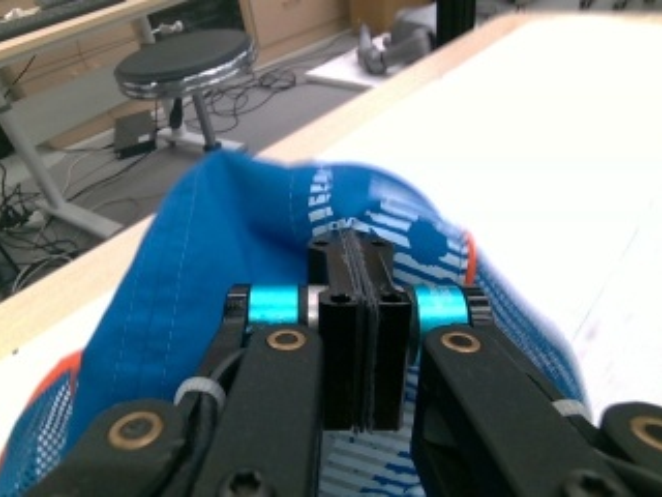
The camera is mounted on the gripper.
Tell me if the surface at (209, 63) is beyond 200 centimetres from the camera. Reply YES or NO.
NO.
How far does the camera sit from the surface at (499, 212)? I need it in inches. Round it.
10 inches.
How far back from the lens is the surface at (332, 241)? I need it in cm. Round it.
12 centimetres.
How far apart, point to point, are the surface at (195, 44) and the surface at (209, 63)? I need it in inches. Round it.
5 inches.
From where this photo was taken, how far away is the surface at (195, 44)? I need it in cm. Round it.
100 centimetres.
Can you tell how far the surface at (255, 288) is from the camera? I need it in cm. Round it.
9 centimetres.
